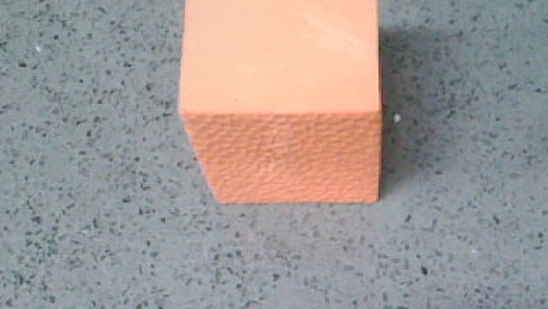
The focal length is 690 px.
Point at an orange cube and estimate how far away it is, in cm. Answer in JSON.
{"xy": [279, 90], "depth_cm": 20.2}
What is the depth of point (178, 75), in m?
0.28
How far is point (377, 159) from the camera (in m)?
0.23
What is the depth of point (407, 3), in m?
0.29
